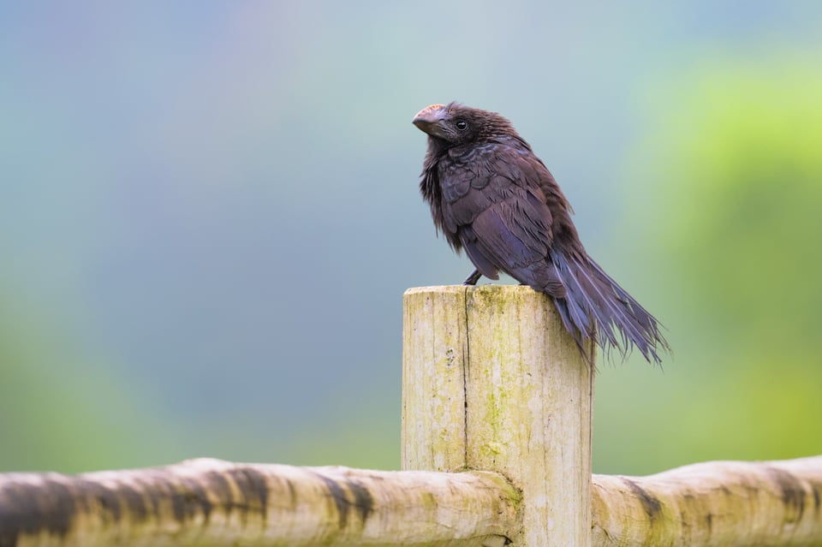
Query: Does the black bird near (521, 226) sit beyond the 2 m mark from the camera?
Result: No.
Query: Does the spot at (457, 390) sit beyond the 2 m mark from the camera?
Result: No.
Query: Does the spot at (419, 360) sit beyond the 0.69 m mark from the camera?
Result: Yes.
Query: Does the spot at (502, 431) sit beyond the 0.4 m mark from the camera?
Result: Yes.
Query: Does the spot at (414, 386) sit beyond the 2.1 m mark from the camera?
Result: No.
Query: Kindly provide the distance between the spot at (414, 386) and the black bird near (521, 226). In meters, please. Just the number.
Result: 0.213
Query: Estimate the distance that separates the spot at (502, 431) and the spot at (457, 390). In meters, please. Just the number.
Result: 0.038
